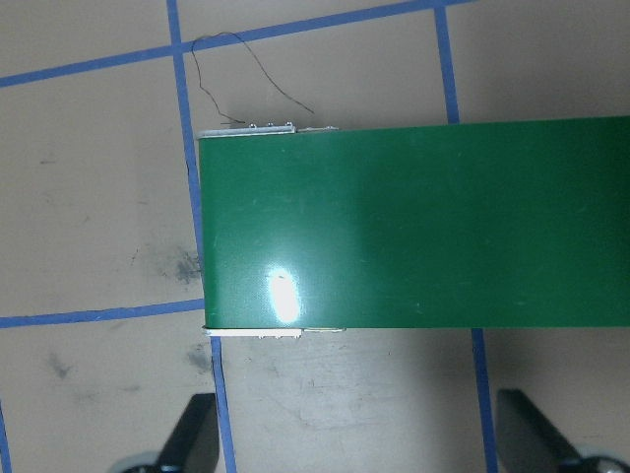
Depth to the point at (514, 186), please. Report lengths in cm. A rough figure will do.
33 cm
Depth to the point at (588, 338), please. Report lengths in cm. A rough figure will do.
39 cm
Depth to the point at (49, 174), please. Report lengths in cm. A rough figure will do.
45 cm
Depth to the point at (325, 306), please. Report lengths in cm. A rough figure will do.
35 cm
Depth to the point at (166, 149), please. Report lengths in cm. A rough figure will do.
43 cm
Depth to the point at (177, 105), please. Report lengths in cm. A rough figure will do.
43 cm
